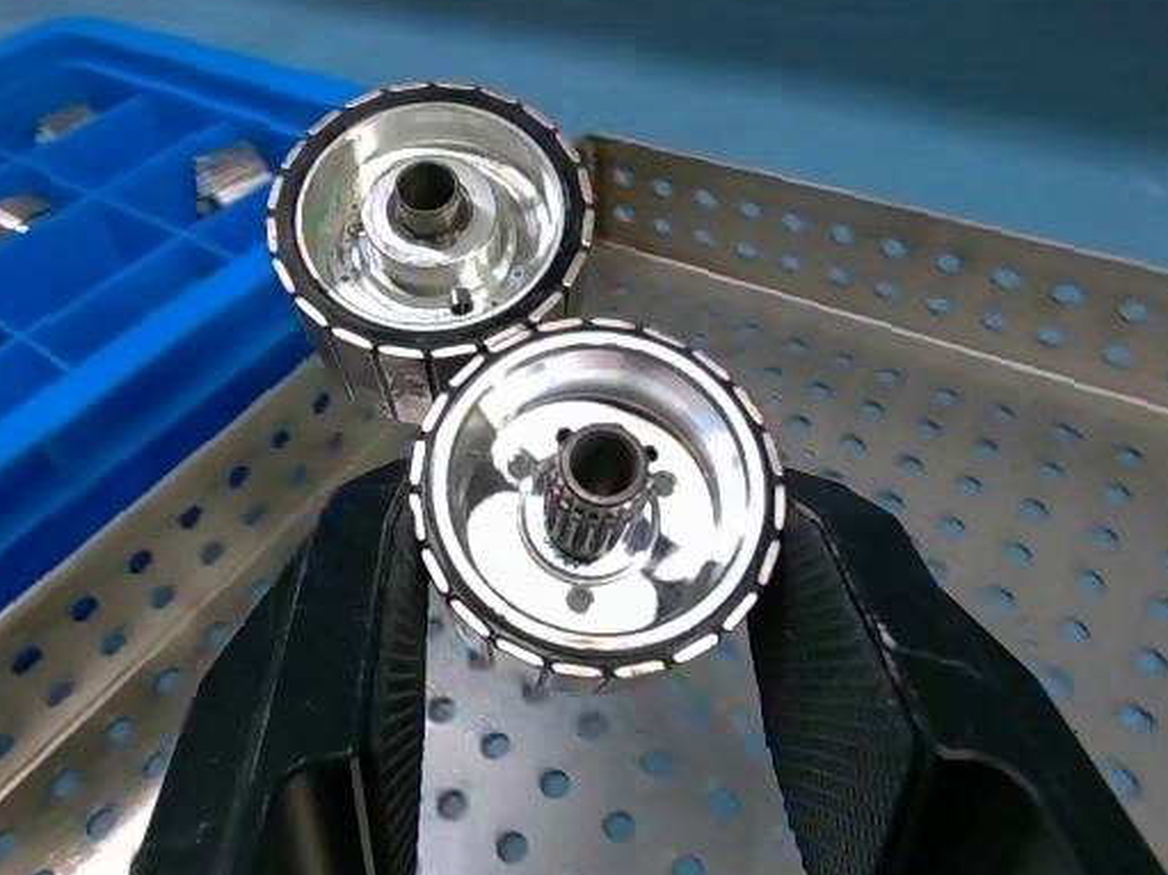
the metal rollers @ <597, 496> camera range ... 3.0 inches
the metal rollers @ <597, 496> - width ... 1.3 inches
